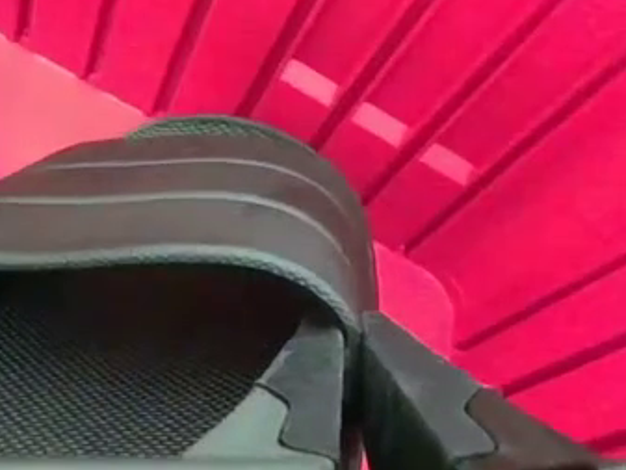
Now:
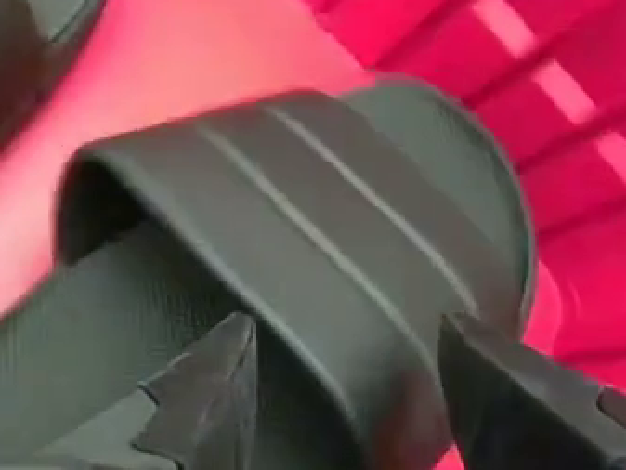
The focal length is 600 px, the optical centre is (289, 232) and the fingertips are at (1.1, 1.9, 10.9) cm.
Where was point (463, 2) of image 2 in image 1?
[271, 76]
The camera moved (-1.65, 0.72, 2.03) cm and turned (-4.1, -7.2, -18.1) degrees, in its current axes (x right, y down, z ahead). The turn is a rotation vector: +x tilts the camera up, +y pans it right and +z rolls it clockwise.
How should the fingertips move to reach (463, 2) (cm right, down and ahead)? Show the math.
Match in image 1: (271, 76)
Lens distortion: small
With the camera's turn undone = (271, 76) rotated by (4.1, 7.2, 18.1) degrees = (404, 42)
Parallax in x = 404 - 463 = -59 px
Pixels from centre = 404 - 289 = 115 px
Depth = (focal length × move right - pixels from centre × move ahead) / parallax = (600 × (-1.65) - 115 × 2.03) / (-59) = (-990 - 233.45) / (-59) = -1223.45 / (-59) = 20.7 cm
Right of the camera = (x - centre x) × depth / focal length = (463 - 289) × 20.7 / 600 = 6.0 cm
Down from the camera = (y - centre y) × depth / focal length = (2 - 232) × 20.7 / 600 = -7.9 cm
From the fingertips = (right, down, depth) - fingertips = (6.0, -7.9, 20.7) - (1.1, 1.9, 10.9) = (4.9, -9.8, 9.8) cm
Between the fingers? no
